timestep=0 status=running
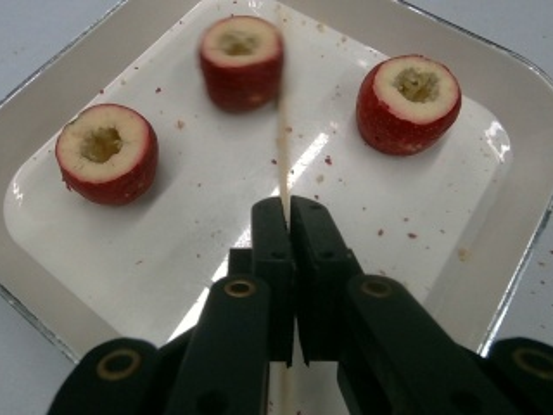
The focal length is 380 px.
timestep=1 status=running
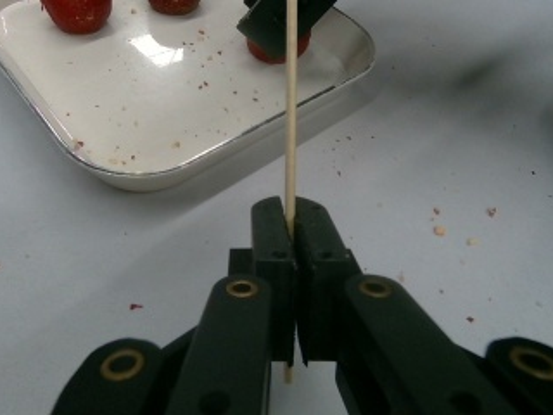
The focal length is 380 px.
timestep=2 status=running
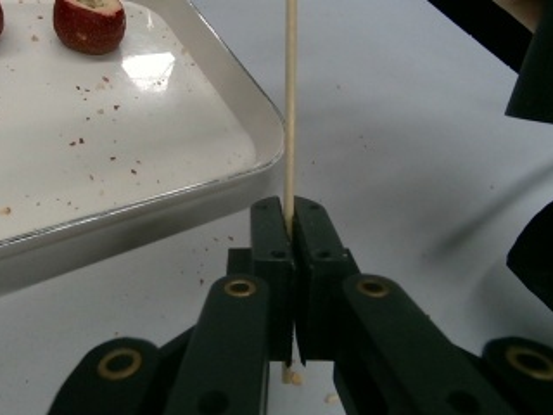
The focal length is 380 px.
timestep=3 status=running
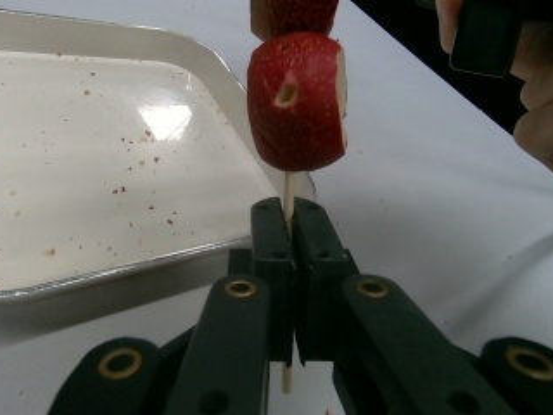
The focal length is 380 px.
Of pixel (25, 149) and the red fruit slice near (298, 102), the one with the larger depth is pixel (25, 149).
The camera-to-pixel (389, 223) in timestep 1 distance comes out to 14.8cm.
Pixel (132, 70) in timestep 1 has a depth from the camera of 16.2cm.
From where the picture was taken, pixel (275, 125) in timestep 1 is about 14.7cm away.
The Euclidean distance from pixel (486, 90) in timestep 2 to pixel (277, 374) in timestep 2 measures 31.1cm.
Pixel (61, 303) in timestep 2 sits 10.6cm from the camera.
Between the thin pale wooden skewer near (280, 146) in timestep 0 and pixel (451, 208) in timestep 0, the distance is 5.8cm.
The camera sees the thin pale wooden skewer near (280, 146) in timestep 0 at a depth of 12.7cm.
